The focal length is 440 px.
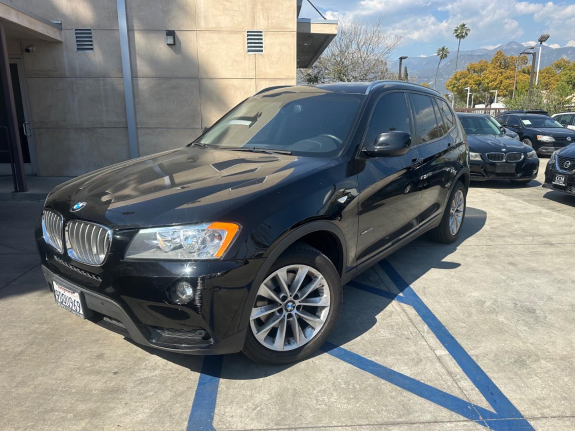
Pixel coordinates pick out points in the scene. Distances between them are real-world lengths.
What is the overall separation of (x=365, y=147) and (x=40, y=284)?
10.9ft

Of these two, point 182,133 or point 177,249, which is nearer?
point 177,249

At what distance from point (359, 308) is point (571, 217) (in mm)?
5237

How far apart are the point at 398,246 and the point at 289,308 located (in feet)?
5.53

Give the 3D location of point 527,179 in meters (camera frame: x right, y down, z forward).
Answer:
(5.37, -0.80, 9.89)

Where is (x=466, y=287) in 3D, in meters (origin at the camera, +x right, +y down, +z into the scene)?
(1.73, 0.69, 4.26)

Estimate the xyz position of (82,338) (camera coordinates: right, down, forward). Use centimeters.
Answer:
(-152, 91, 328)

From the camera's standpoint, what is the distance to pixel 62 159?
10.5 m

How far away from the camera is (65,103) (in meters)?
10.3

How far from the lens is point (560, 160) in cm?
798

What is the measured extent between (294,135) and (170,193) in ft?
4.68

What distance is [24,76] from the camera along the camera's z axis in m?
10.2

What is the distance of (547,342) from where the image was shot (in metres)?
3.27

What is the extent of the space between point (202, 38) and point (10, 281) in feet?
25.5

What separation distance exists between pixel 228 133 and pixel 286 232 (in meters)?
1.86

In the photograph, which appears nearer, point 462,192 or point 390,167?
point 390,167

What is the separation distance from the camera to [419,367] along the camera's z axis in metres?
2.94

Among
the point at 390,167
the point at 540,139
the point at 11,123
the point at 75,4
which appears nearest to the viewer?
the point at 390,167

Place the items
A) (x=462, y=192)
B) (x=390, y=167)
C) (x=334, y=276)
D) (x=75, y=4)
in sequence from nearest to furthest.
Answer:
(x=334, y=276)
(x=390, y=167)
(x=462, y=192)
(x=75, y=4)

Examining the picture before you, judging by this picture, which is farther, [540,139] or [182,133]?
[540,139]

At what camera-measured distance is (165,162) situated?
11.6 ft

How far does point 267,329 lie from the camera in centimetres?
274

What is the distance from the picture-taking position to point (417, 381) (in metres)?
2.79
